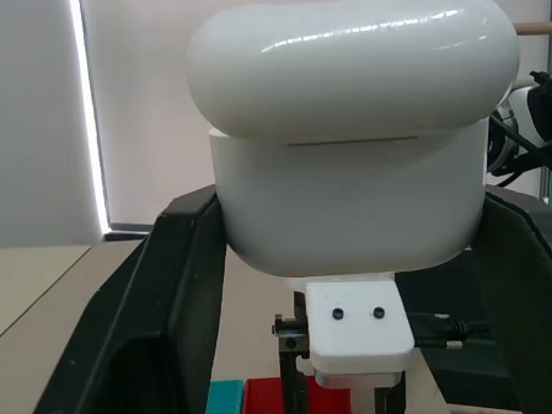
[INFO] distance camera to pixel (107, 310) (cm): 6.5
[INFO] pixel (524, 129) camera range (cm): 34.2
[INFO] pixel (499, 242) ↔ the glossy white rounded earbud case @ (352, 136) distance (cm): 3.3
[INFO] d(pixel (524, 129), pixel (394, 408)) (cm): 21.7
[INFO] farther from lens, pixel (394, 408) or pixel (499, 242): pixel (394, 408)
